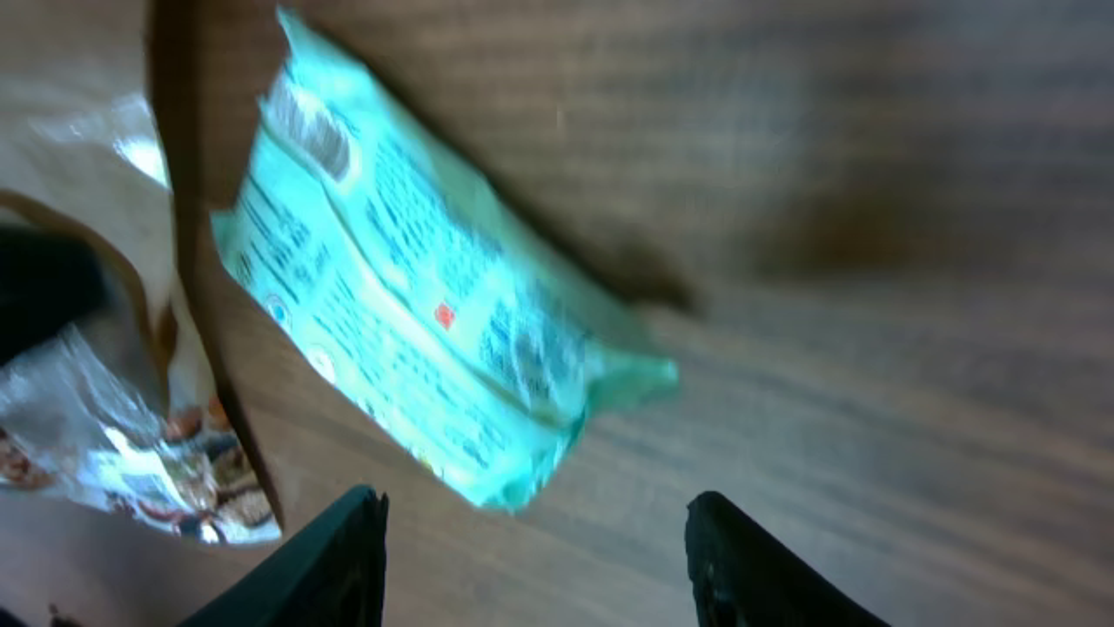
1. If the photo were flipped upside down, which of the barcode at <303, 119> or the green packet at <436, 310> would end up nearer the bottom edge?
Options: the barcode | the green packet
the barcode
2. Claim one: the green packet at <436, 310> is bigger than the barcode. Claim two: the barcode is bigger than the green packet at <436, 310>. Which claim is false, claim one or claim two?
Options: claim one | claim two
claim two
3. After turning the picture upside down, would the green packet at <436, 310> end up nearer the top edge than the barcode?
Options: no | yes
yes
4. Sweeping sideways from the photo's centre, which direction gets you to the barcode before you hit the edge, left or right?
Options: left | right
left
